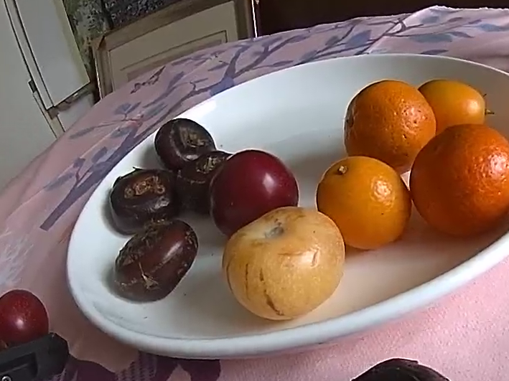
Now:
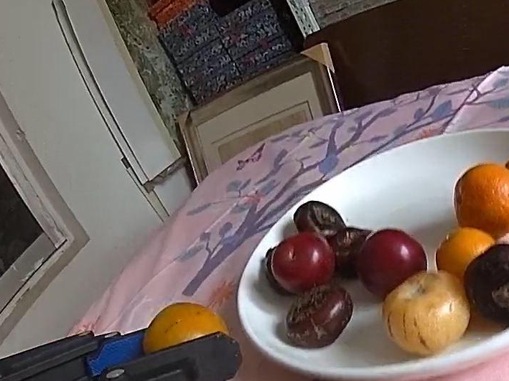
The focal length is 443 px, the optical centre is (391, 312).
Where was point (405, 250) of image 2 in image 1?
[269, 179]
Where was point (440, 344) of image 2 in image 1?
[295, 307]
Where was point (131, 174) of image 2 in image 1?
[36, 99]
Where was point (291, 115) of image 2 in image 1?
[206, 43]
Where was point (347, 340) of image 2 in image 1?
[187, 294]
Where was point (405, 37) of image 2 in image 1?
out of view
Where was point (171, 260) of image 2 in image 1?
[39, 188]
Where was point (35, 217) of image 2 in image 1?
out of view
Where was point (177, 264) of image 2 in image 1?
[44, 193]
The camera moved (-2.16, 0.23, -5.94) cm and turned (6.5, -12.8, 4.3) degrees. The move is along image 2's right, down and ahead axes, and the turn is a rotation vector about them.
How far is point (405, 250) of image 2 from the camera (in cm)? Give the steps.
Same point in image 1: (269, 179)
Lens distortion: too large to triangulate
Depth ≈ 24.8 cm
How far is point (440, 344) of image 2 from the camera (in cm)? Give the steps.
Same point in image 1: (295, 307)
Lens distortion: small
Corrected for the turn = (295, 307) rotated by (-6.5, 12.8, -4.3) degrees = (397, 361)
Shift in x = 397 - 440 = -43 px
Pixels from centre = 397 - 391 = 6 px
Depth = (focal length · move right - pixels from centre · move ahead) / shift = (443 · (-2.16) - 6 · (-5.94)) / (-43) = (-956.88 - (-35.64)) / (-43) = -921.24 / (-43) = 21.4 cm
